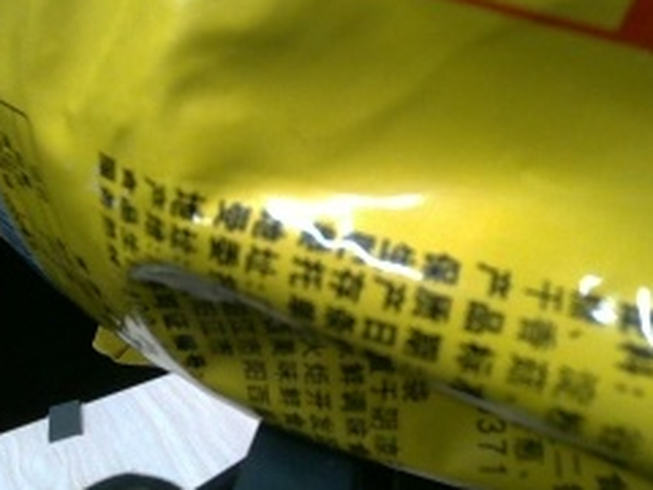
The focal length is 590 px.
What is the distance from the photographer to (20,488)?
320mm

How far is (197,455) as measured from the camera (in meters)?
0.33

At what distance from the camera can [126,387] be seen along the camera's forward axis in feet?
1.38

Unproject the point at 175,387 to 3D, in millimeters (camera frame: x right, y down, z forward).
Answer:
(-106, 100, 409)

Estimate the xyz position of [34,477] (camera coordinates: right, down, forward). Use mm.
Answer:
(-166, 132, 328)

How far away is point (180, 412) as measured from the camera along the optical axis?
0.38 metres

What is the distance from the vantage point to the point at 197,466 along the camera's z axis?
325mm

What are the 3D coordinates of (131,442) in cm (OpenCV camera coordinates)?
(-11.8, 12.0, 35.3)

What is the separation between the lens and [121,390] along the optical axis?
0.42 metres

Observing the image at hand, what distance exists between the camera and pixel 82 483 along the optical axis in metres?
0.32

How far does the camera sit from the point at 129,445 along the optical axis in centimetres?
34.9

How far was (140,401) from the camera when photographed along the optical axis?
39.5 cm
